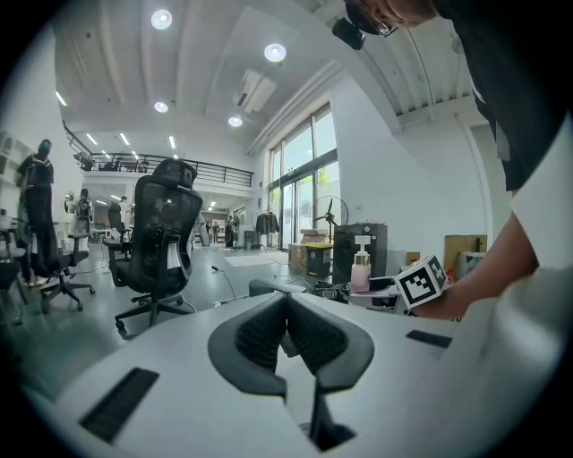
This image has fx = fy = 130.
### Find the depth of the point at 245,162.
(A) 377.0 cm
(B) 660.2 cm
(B) 660.2 cm

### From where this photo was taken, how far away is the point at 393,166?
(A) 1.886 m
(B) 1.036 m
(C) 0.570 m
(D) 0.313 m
(A) 1.886 m

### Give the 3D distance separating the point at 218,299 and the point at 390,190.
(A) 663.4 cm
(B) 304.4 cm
(B) 304.4 cm

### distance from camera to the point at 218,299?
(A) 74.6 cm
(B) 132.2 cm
(B) 132.2 cm

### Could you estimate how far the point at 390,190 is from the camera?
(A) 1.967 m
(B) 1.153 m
(A) 1.967 m

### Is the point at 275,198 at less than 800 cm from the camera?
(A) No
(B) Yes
(B) Yes

